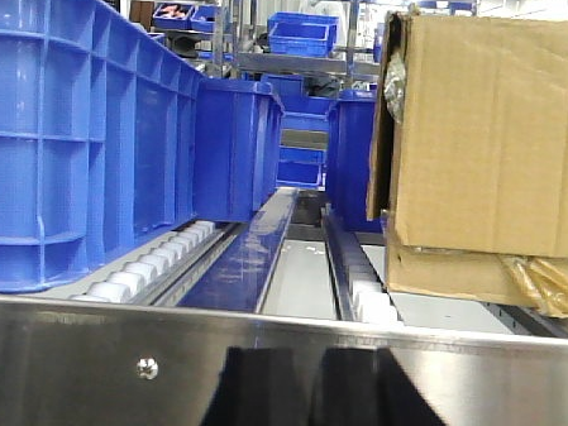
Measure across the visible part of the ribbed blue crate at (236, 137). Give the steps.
Physical span ≈ 17.1 cm
Endpoints: (230, 220), (241, 81)
Span in pixels = √((241 - 230)² + (220 - 81)²) = 139 px
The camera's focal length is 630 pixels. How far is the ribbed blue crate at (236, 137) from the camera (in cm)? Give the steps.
Distance = focal length · physical span / span in pixels = 630 · 17.1 / 139 = 77.5 cm
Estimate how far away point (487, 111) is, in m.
0.422
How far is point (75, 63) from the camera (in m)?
0.343
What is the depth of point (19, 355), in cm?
26.1
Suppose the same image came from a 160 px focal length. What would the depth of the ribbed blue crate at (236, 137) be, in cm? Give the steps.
Distance = focal length · physical span / span in pixels = 160 · 17.1 / 139 = 19.7 cm
